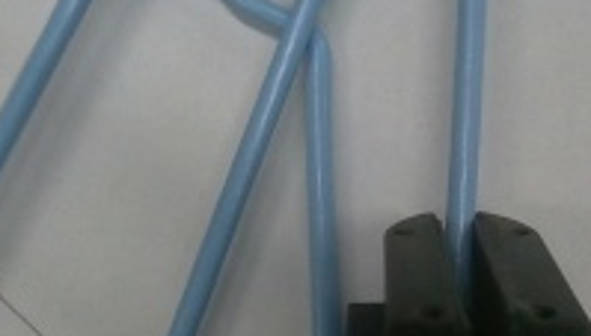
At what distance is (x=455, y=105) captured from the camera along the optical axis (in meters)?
0.114

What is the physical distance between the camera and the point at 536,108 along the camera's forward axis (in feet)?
0.363

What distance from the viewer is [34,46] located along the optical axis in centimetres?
13.5

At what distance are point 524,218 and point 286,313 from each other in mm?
45

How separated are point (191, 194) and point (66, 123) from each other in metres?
0.028

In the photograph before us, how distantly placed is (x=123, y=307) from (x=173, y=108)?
38 mm

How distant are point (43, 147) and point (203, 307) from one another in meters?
0.044

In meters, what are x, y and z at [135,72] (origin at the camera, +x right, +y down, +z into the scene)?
(-0.029, -0.017, 0.129)

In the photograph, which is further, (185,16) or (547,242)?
(185,16)

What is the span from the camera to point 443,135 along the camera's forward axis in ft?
0.373

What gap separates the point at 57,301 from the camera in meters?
0.125

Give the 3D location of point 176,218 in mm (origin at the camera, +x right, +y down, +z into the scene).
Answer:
(-21, 10, 122)

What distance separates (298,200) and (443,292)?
0.046 metres

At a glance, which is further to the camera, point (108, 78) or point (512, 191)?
point (108, 78)

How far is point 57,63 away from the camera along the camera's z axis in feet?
0.435

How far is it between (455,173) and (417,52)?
0.023 meters

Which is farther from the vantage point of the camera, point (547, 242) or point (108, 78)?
point (108, 78)

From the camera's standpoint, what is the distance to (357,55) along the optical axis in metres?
0.120

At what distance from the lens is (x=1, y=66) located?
0.135m

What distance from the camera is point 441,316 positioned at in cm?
7.1

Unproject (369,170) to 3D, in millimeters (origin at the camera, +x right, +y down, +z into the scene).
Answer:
(14, 1, 115)
